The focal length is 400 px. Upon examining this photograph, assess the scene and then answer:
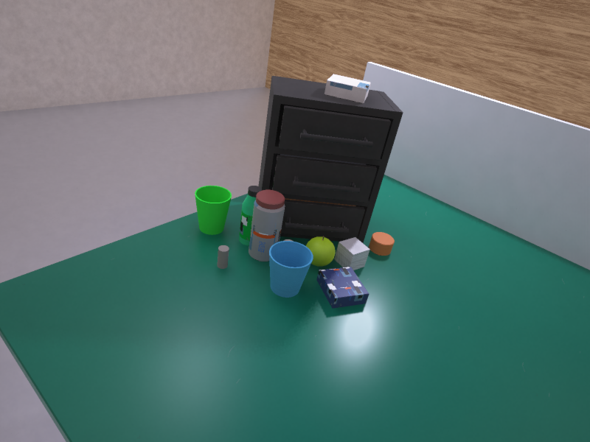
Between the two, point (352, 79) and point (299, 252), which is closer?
point (299, 252)

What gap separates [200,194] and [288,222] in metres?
0.218

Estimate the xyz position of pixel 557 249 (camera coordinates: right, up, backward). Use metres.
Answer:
(0.735, -0.079, -1.114)

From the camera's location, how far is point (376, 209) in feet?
3.863

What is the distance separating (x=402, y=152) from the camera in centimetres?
133.2

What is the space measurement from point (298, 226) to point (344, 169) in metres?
0.166

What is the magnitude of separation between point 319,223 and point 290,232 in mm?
75

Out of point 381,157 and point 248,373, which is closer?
point 248,373

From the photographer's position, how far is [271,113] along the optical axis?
32.05 inches

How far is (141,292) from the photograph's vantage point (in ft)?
2.477

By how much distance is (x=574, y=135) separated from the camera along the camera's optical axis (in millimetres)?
1006

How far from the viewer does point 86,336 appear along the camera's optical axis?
0.656 meters

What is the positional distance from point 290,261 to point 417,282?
0.304 metres

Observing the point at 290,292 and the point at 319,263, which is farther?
the point at 319,263

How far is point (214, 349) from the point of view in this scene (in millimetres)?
673

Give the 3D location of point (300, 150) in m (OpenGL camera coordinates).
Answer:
(0.012, 0.150, -0.850)

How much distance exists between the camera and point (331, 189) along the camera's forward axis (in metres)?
0.869
